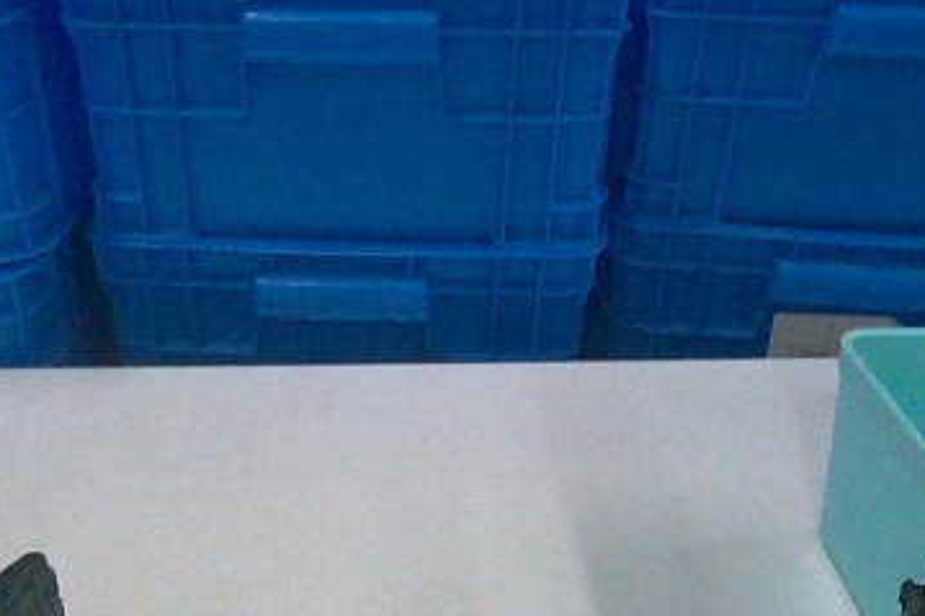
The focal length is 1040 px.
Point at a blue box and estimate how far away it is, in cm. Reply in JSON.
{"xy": [413, 99], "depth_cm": 56.8}
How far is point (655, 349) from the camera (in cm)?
68.8
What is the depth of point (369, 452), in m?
0.527
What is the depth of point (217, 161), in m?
0.592
